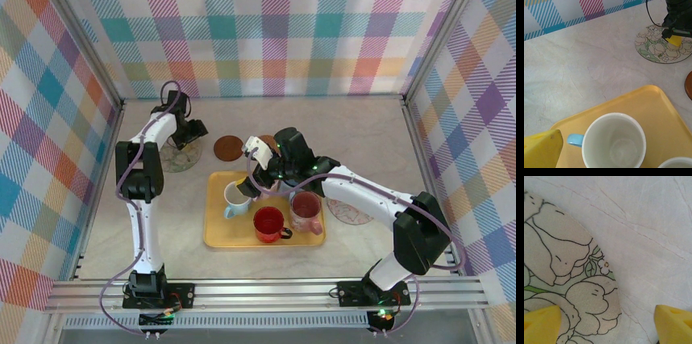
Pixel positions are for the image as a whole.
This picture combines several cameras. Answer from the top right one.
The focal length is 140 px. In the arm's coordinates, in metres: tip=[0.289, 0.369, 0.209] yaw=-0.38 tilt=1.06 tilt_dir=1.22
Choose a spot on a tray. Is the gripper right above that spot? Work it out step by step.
Tray: pixel (657, 105)
Spot straight below the gripper: (634, 162)
Error right in the image ≈ 0.054 m
Error up in the image ≈ 0.112 m
Image right, in the arm's axes = (cos(yaw), sin(yaw)) = (cos(-0.38), sin(-0.38)) = (0.929, -0.371)
Image up, in the arm's axes = (-sin(yaw), cos(yaw)) = (0.371, 0.929)
Move = error right * image right + error up * image up = 0.054 * (0.929, -0.371) + 0.112 * (0.371, 0.929) = (0.092, 0.084) m
Target = tip + move = (0.289, 0.369) + (0.092, 0.084) = (0.381, 0.453) m
Distance to move = sqrt(0.092^2 + 0.084^2) = 0.125 m
Lined up (within 0.02 m)? 0.125 >= 0.02, so no
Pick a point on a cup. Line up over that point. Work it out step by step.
Cup: pixel (613, 141)
Spot straight below the gripper: (634, 162)
Error right in the image ≈ -0.039 m
Error up in the image ≈ 0.035 m
Image right, in the arm's axes = (cos(yaw), sin(yaw)) = (cos(-0.38), sin(-0.38)) = (0.929, -0.371)
Image up, in the arm's axes = (-sin(yaw), cos(yaw)) = (0.371, 0.929)
Move = error right * image right + error up * image up = -0.039 * (0.929, -0.371) + 0.035 * (0.371, 0.929) = (-0.023, 0.047) m
Target = tip + move = (0.289, 0.369) + (-0.023, 0.047) = (0.266, 0.416) m
Distance to move = sqrt((-0.023)^2 + 0.047^2) = 0.052 m
Lined up to begin with (within 0.02 m)? 0.052 >= 0.02, so no
